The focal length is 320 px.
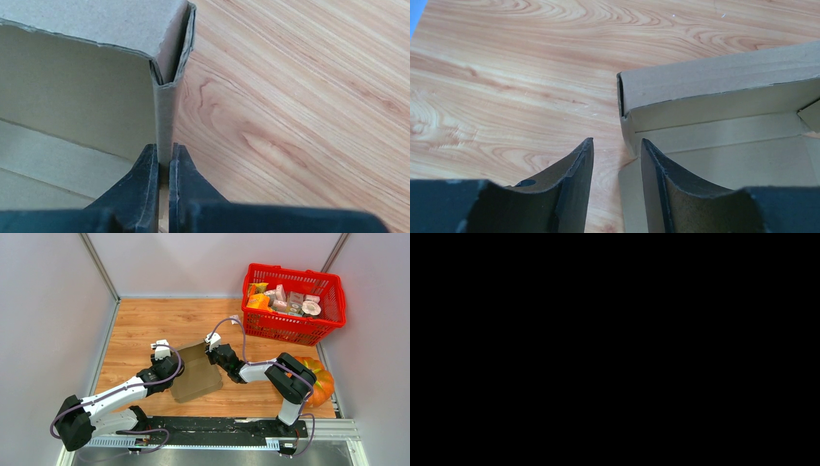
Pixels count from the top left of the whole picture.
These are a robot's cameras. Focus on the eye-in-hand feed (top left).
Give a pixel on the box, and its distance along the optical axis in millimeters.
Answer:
(22, 89), 155 millimeters

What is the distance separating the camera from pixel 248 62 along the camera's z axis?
243mm

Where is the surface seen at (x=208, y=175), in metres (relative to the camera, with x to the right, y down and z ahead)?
(0.002, 0.038, 0.209)

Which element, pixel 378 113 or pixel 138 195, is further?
pixel 378 113

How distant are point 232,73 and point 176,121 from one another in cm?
5.6

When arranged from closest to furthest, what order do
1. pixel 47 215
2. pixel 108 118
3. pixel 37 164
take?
pixel 47 215, pixel 108 118, pixel 37 164

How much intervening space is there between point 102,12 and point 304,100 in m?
0.181

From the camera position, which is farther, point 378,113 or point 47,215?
point 378,113

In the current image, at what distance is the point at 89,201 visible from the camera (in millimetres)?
191

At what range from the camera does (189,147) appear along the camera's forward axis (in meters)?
0.214

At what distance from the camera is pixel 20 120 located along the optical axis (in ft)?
0.631

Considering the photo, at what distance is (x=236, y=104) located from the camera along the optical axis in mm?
229

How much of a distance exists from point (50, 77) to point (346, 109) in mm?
198

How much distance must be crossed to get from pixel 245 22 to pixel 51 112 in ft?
0.528

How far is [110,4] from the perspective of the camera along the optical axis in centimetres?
8.9

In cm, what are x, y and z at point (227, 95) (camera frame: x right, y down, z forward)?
(1.5, -1.4, 23.1)

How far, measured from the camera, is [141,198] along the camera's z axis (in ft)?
0.279

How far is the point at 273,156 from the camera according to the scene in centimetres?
22.0
